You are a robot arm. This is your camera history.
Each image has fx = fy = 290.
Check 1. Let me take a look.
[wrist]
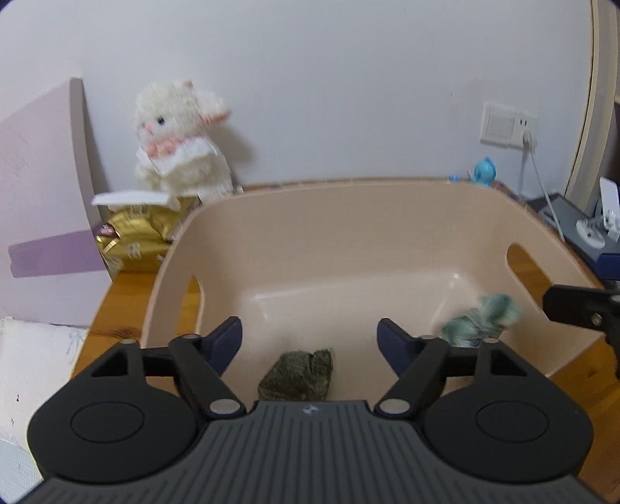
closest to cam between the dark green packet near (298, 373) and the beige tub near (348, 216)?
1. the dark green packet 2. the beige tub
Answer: 1
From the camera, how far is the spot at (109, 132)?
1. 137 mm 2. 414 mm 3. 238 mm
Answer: 2
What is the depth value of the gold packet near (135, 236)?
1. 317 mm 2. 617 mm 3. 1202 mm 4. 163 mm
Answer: 1
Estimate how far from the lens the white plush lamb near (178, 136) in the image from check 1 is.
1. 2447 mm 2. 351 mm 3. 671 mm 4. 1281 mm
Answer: 2
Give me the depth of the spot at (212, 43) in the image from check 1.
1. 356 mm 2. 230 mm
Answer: 1
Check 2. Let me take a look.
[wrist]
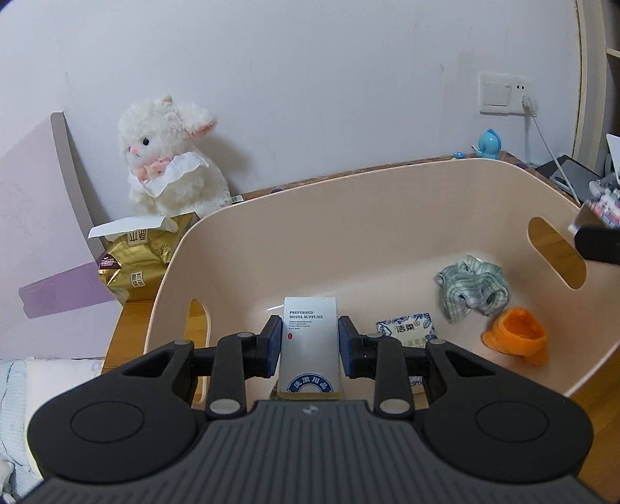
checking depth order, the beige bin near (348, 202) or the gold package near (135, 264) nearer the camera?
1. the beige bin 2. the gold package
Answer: 1
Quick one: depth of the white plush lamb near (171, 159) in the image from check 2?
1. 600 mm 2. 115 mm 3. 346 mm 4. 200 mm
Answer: 3
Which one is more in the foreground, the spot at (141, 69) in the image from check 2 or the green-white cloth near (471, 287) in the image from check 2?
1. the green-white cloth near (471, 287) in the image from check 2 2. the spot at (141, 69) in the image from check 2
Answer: 1
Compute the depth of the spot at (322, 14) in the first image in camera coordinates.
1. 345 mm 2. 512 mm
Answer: 1
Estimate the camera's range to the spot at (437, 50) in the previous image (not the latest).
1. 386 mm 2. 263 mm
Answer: 1
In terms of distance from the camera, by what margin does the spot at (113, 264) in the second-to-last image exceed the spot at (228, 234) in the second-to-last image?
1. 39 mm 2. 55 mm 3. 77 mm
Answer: 3
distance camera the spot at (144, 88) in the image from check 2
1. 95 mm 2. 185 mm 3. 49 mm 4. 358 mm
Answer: 4
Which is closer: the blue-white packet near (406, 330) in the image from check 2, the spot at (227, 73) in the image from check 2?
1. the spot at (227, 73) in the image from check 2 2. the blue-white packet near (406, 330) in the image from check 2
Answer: 2
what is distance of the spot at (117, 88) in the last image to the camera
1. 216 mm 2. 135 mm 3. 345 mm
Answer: 3
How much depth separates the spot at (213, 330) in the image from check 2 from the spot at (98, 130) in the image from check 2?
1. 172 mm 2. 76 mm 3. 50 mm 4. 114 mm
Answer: 1
